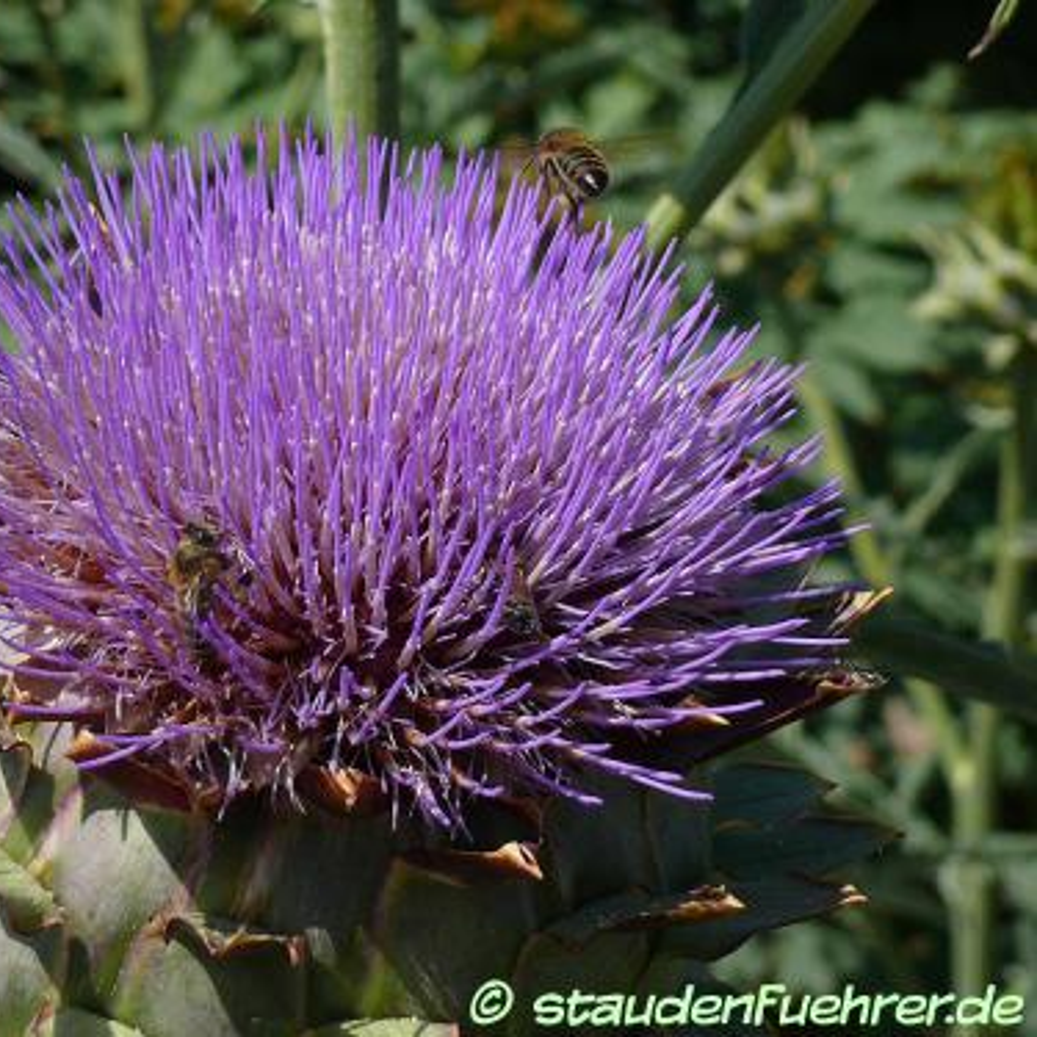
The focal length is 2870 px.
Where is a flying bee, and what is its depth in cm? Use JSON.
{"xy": [576, 164], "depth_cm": 38.8}
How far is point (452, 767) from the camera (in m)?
0.320
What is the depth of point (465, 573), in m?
0.325
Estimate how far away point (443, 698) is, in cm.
32.7
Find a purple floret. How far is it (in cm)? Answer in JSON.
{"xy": [358, 479], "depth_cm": 33.3}
